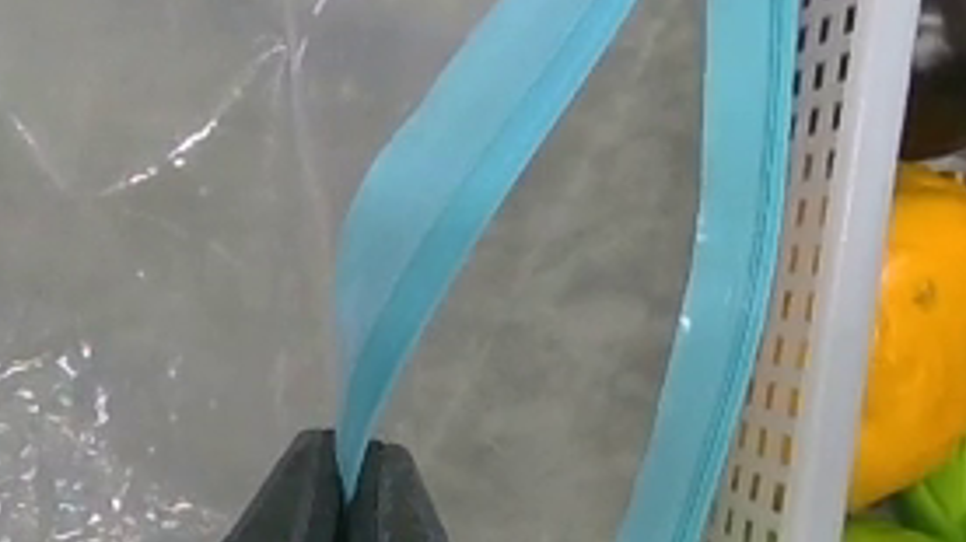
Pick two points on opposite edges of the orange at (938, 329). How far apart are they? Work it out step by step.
True size ≈ 7.1 cm
Edge pixels: (918, 475), (959, 185)
Size in the image = sqrt((959 - 918)^2 + (475 - 185)^2) = 293 px
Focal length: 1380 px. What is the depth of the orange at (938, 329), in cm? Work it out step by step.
Depth = focal length * true size / size in the image = 1380 * 7.1 / 293 = 33.4 cm
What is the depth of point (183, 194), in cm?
32.4
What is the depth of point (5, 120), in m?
0.31
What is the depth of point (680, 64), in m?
0.37
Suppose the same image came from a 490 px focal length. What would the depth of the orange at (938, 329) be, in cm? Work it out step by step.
Depth = focal length * true size / size in the image = 490 * 7.1 / 293 = 11.9 cm
